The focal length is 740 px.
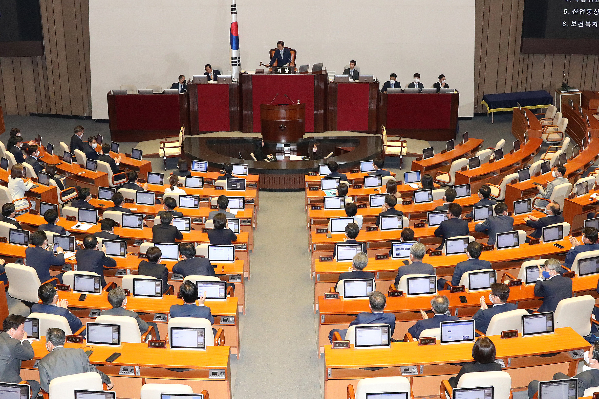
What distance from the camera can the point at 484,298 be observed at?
320 inches

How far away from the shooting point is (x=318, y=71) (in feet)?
59.4

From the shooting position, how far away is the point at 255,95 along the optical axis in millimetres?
18054

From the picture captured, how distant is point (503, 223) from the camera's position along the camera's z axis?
10705mm

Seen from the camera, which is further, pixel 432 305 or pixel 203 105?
pixel 203 105

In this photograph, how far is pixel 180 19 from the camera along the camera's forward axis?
1996cm

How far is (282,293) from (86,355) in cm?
402

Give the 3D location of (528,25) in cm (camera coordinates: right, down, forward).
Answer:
(621, -471, 2020)

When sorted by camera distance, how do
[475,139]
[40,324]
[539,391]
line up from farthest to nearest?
[475,139] → [40,324] → [539,391]

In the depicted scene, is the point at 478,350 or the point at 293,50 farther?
the point at 293,50

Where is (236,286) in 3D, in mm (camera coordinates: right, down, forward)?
(-829, 1142, 9637)

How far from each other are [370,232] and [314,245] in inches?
33.7

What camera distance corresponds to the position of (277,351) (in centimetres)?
905

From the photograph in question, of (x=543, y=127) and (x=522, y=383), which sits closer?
(x=522, y=383)

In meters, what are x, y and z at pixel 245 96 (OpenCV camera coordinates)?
(-1.32, -2.52, 18.10)

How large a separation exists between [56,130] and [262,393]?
14.0 metres

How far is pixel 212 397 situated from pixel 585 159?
10025mm

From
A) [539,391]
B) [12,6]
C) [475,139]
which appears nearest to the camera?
[539,391]

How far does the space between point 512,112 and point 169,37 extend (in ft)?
31.9

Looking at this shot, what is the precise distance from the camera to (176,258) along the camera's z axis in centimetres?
992

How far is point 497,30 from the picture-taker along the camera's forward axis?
806 inches

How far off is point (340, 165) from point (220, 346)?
8620 millimetres

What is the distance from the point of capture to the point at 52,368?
268 inches
